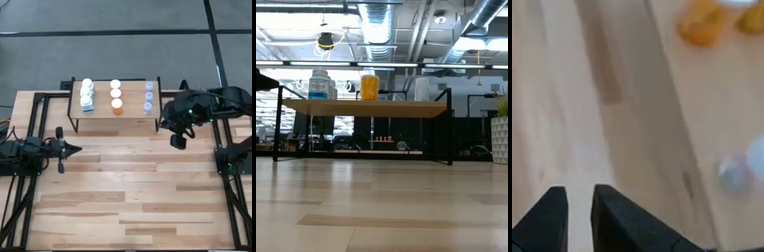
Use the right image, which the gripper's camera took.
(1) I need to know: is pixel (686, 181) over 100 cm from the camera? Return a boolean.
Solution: False
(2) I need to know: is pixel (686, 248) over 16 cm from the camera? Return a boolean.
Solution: False
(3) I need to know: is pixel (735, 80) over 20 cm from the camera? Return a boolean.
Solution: True
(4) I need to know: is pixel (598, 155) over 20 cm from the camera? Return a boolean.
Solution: True
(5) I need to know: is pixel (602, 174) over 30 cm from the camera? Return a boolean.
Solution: True
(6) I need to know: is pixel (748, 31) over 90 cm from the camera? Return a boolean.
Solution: False
